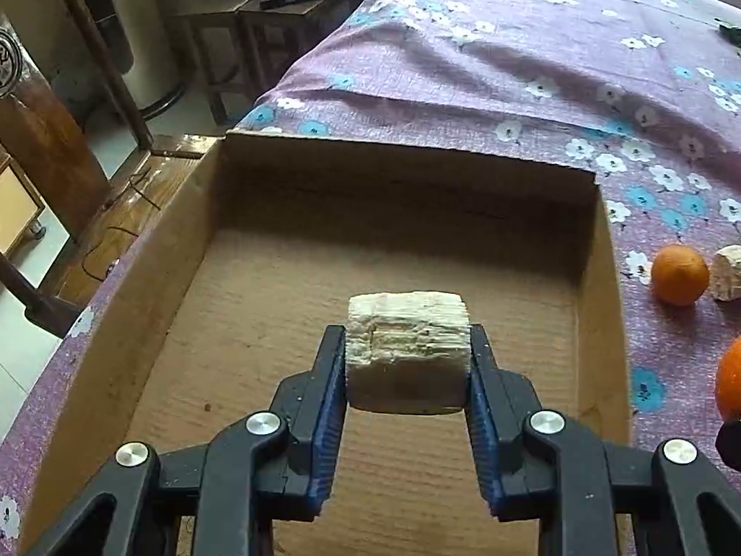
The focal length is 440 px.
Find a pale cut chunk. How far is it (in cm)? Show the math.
Location: (408, 342)
Edge pixels: (345, 352), (470, 352)
Apparent span = 470 - 345 = 125 px
Real span ~ 2.9 cm
Distance from the camera = focal length * real span / apparent span = 440 * 2.9 / 125 = 10.2 cm
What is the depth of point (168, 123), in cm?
160.9
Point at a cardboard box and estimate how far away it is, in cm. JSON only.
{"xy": [260, 251], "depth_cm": 22.1}
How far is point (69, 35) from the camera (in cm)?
130.6
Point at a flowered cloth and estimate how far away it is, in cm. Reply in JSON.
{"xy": [500, 49], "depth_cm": 35.4}
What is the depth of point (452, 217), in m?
0.23
